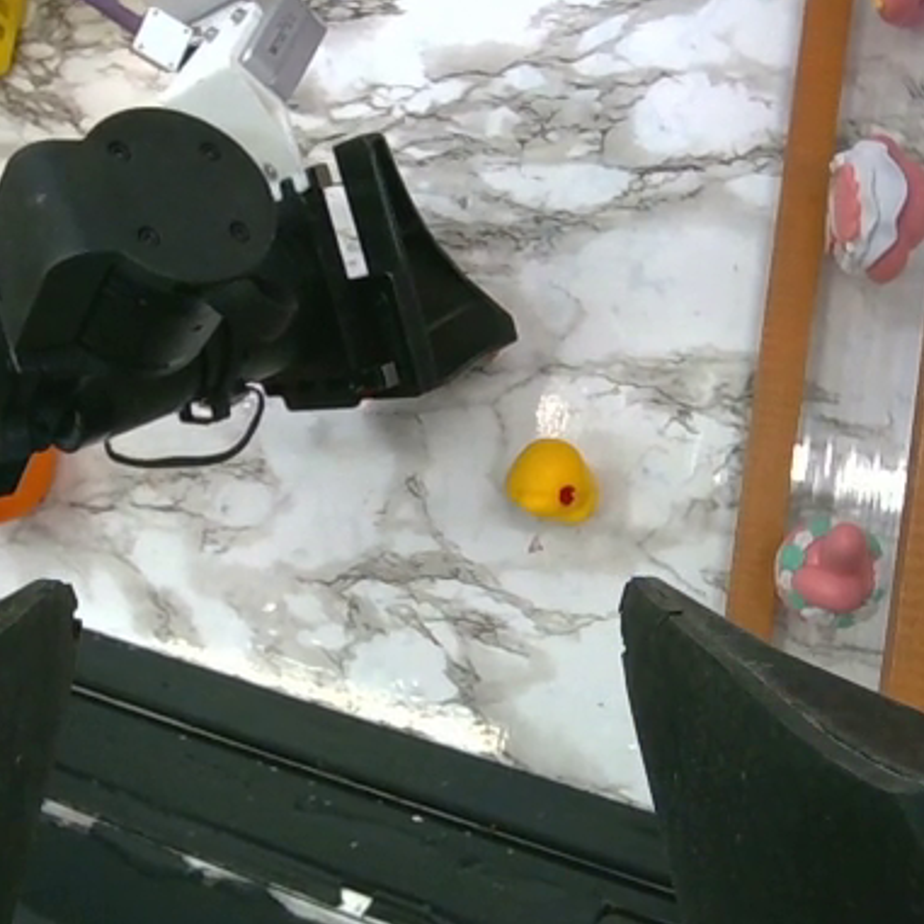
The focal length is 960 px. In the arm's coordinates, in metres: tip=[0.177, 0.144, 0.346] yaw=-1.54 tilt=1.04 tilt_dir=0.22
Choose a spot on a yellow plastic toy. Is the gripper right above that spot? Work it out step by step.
Yellow plastic toy: pixel (551, 483)
Spot straight below the gripper: (580, 608)
Gap right in the picture ≈ -0.004 m
Gap up in the picture ≈ 0.054 m
Picture right, in the arm's axes = (cos(yaw), sin(yaw)) = (cos(-1.54), sin(-1.54)) = (0.031, -1.000)
Picture up, in the arm's axes = (-sin(yaw), cos(yaw)) = (1.000, 0.031)
Move = gap right × picture right + gap up × picture up = -0.004 × (0.031, -1.000) + 0.054 × (1.000, 0.031) = (0.054, 0.006) m
Goal = tip + move = (0.177, 0.144) + (0.054, 0.006) = (0.231, 0.150) m
Distance to move = √(0.054² + 0.006²) = 0.054 m
Lined up (within 0.02 m)? 0.054 ≥ 0.02, so no
